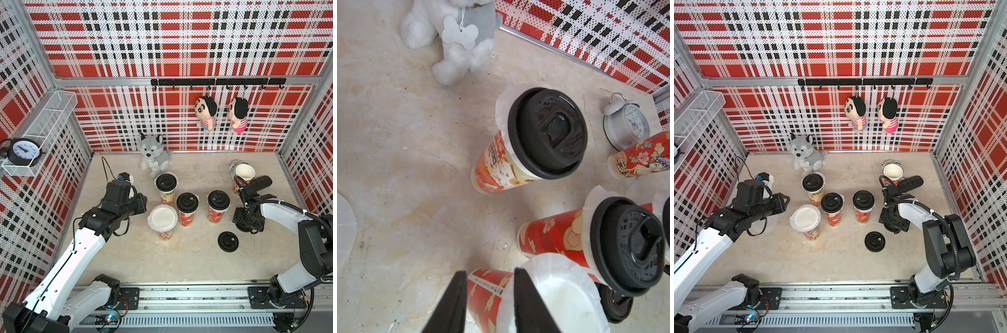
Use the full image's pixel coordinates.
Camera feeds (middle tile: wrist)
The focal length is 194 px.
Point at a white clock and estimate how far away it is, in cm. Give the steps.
Location: (625, 122)
Opposite edges: (603, 128), (641, 111)
Size in pixels = √((641 − 603)² + (128 − 111)²) = 42 px
True size ≈ 11.1 cm
Distance = focal length × true size ÷ size in pixels = 194 × 11.1 ÷ 42 = 51.3 cm
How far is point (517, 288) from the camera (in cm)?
8.4
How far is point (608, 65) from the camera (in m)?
0.643
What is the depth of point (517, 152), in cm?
17.7
